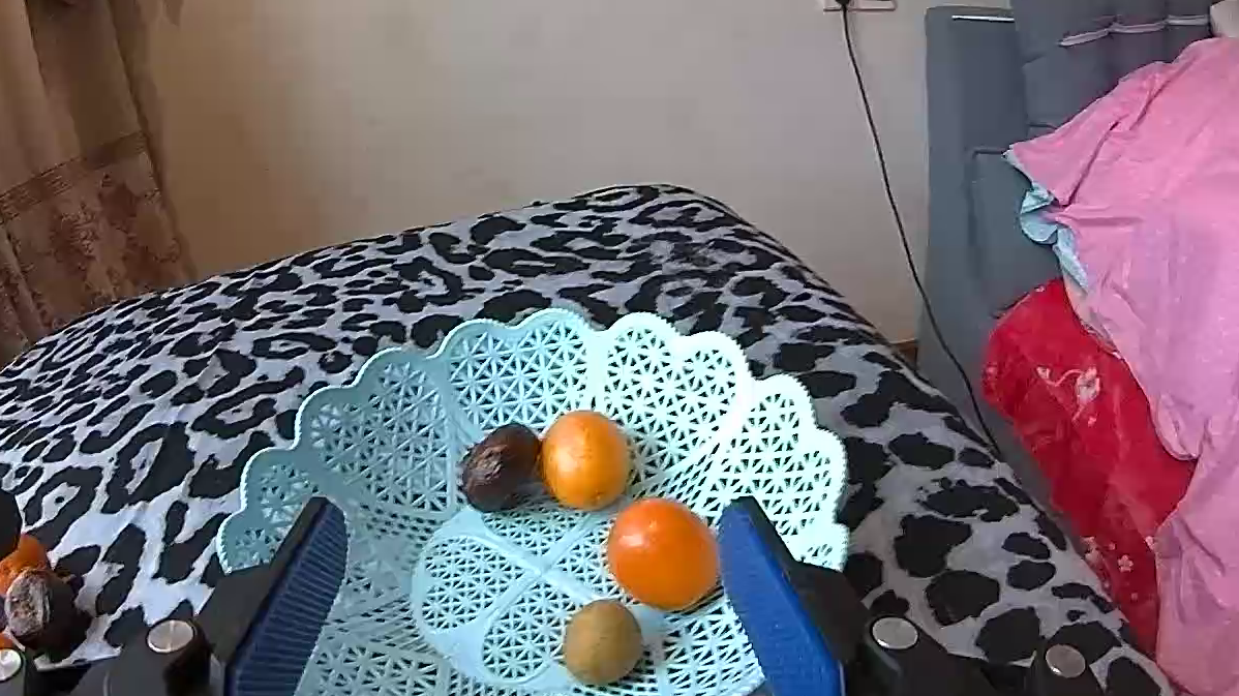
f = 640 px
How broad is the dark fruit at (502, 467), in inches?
1.2 inches
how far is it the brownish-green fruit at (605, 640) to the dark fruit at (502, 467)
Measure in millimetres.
86 millimetres
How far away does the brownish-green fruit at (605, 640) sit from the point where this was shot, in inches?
7.2 inches
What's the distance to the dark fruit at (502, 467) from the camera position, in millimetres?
248 millimetres
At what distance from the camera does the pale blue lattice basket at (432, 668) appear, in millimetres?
201 millimetres
